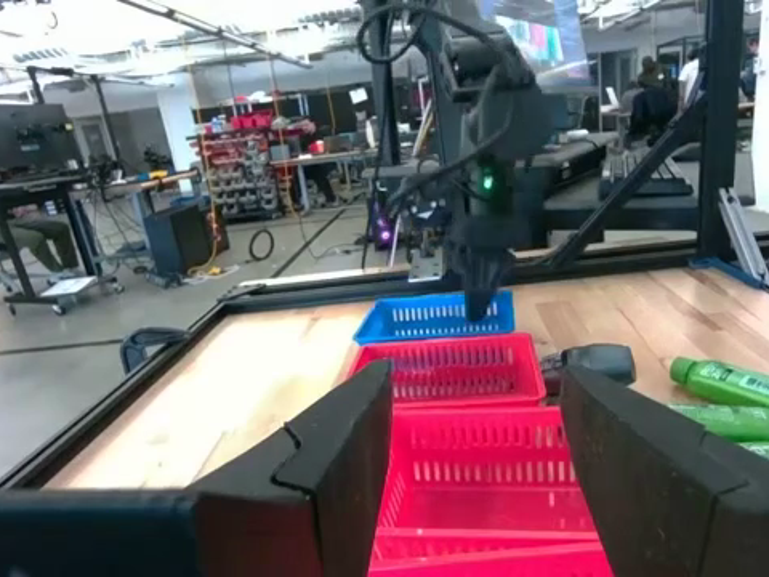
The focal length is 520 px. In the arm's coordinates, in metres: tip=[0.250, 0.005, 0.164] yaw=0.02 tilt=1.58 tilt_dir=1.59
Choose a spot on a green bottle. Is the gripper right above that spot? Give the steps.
Green bottle: pixel (723, 383)
Where the gripper would land: below the image
Error right in the image ≈ 0.218 m
Error up in the image ≈ 0.294 m
Image right, in the arm's axes = (cos(yaw), sin(yaw)) = (cos(0.02), sin(0.02)) = (1.000, 0.020)
Image up, in the arm's axes = (-sin(yaw), cos(yaw)) = (-0.020, 1.000)
Move = error right × image right + error up × image up = 0.218 × (1.000, 0.020) + 0.294 × (-0.020, 1.000) = (0.212, 0.298) m
Goal = tip + move = (0.250, 0.005) + (0.212, 0.298) = (0.462, 0.303) m
Length of the move = √(0.212² + 0.298²) = 0.366 m
Lined up (within 0.02 m)? 0.366 ≥ 0.02, so no
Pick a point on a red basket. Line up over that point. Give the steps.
Red basket: pixel (478, 371)
Where the gripper would land: below the image
Error right in the image ≈ 0.014 m
Error up in the image ≈ 0.361 m
Image right, in the arm's axes = (cos(yaw), sin(yaw)) = (cos(0.02), sin(0.02)) = (1.000, 0.020)
Image up, in the arm's axes = (-sin(yaw), cos(yaw)) = (-0.020, 1.000)
Move = error right × image right + error up × image up = 0.014 × (1.000, 0.020) + 0.361 × (-0.020, 1.000) = (0.007, 0.361) m
Goal = tip + move = (0.250, 0.005) + (0.007, 0.361) = (0.257, 0.366) m
Length of the move = √(0.007² + 0.361²) = 0.361 m
Already lined up (within 0.02 m)? 0.361 ≥ 0.02, so no
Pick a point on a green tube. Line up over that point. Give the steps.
Green tube: pixel (740, 423)
Where the gripper would land: below the image
Error right in the image ≈ 0.203 m
Error up in the image ≈ 0.238 m
Image right, in the arm's axes = (cos(yaw), sin(yaw)) = (cos(0.02), sin(0.02)) = (1.000, 0.020)
Image up, in the arm's axes = (-sin(yaw), cos(yaw)) = (-0.020, 1.000)
Move = error right × image right + error up × image up = 0.203 × (1.000, 0.020) + 0.238 × (-0.020, 1.000) = (0.198, 0.242) m
Goal = tip + move = (0.250, 0.005) + (0.198, 0.242) = (0.448, 0.247) m
Length of the move = √(0.198² + 0.242²) = 0.313 m
Already lined up (within 0.02 m)? 0.313 ≥ 0.02, so no
